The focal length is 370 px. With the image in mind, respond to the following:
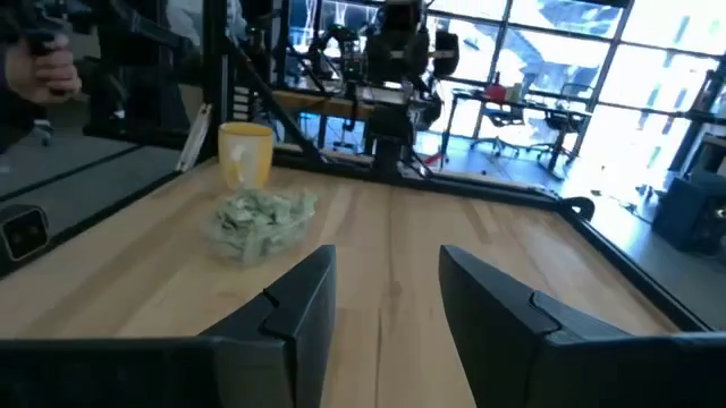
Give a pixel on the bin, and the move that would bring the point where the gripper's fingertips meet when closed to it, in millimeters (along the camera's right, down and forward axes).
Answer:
(260, 227), offset (-124, 9, 312)

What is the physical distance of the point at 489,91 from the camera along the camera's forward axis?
13.686 ft

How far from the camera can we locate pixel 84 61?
2.322ft

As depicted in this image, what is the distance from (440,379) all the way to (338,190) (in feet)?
1.40

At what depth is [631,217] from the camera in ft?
10.65

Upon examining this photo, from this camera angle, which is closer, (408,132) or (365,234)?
(365,234)

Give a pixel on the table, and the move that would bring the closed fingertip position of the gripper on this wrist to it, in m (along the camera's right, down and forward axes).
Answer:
(477, 227), offset (0.187, 0.023, 0.518)

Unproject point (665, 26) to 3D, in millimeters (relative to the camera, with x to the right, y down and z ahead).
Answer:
(3155, -1820, 3787)

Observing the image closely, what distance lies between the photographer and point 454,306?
9.8cm

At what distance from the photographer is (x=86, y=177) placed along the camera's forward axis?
2.46 m

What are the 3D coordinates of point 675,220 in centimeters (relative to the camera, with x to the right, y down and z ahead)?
(237.9, 13.5, 276.0)

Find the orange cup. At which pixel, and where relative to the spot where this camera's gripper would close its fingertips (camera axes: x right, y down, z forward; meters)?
(245,153), offset (-0.186, -0.093, 0.456)

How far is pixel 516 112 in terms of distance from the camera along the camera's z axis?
4.23 m

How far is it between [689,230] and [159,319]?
3.45 m

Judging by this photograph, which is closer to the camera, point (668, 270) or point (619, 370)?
point (619, 370)

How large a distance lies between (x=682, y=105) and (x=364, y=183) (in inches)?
176.85

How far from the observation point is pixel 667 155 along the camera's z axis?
3.79 metres

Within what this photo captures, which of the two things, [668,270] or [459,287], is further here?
[668,270]

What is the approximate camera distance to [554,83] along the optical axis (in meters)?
4.11

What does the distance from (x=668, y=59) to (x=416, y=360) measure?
16.400 feet
